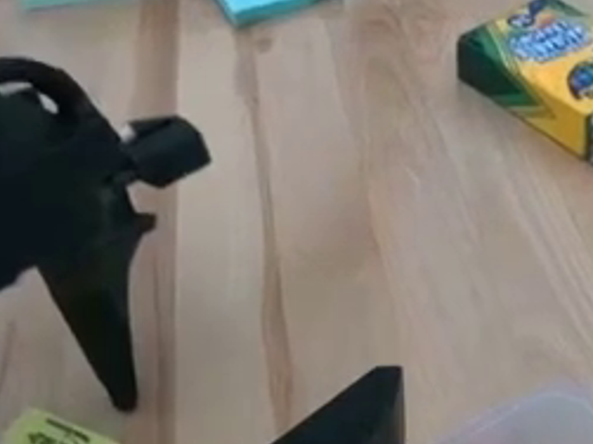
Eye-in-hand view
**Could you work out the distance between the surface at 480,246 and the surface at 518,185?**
0.046 m

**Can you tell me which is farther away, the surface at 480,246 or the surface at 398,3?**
The surface at 398,3

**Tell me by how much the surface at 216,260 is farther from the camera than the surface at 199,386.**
0.049 m

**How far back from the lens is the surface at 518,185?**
0.368 m

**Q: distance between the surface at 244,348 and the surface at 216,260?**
0.055 m

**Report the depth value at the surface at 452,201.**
0.369 m

